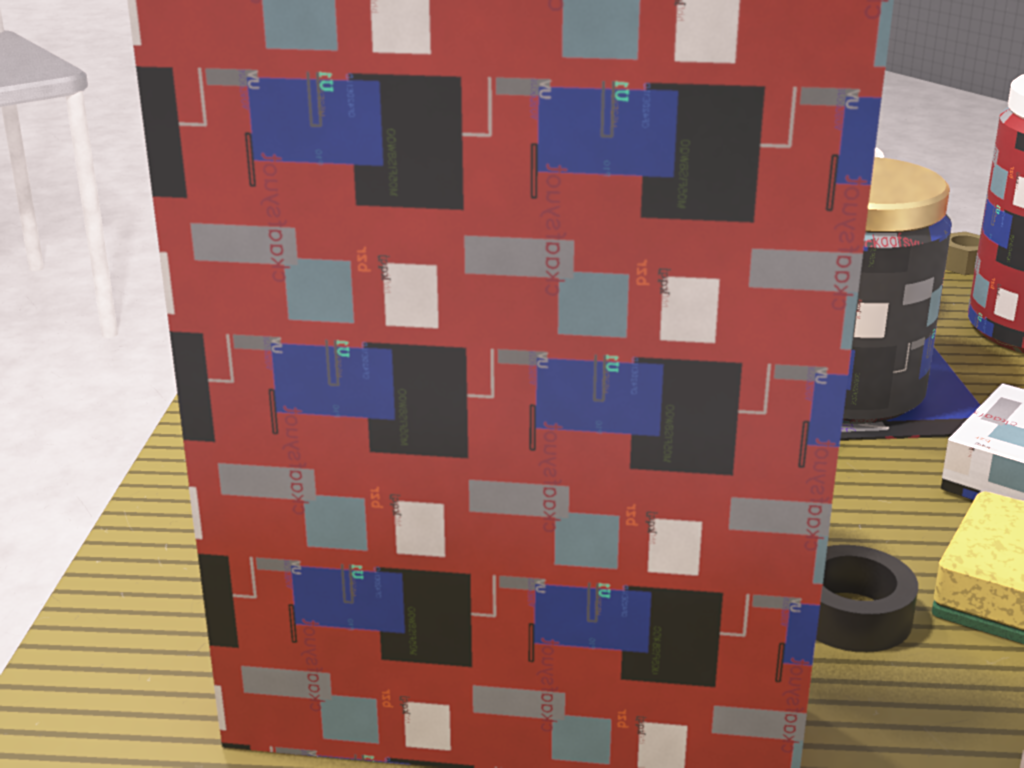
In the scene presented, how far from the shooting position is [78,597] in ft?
1.900

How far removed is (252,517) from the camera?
1.470 ft

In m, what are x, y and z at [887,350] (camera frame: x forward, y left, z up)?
(0.685, -0.188, 0.017)

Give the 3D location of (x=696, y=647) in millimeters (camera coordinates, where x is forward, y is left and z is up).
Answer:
(448, -60, -86)

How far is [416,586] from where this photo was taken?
45.2 centimetres

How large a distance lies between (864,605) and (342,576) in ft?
0.705

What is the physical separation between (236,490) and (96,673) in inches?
5.51

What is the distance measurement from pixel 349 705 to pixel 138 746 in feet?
0.273

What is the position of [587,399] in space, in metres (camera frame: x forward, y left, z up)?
(0.412, -0.023, -0.005)

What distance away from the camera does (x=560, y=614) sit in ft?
1.475

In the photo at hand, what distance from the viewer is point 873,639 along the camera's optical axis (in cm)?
54.2

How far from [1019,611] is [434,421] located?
0.267 meters

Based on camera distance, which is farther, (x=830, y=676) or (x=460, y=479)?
(x=830, y=676)

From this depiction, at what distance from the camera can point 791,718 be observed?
1.497 feet

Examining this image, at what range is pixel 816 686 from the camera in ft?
1.728

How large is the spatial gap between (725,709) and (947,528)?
214 mm

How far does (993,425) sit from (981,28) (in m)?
3.419

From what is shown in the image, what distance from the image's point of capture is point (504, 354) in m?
0.409

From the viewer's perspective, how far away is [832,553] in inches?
22.58

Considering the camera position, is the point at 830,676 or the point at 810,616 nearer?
the point at 810,616

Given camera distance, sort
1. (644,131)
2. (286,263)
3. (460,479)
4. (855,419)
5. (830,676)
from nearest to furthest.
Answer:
(644,131)
(286,263)
(460,479)
(830,676)
(855,419)

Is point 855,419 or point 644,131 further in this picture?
point 855,419

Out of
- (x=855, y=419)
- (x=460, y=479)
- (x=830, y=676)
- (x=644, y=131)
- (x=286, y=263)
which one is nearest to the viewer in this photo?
(x=644, y=131)
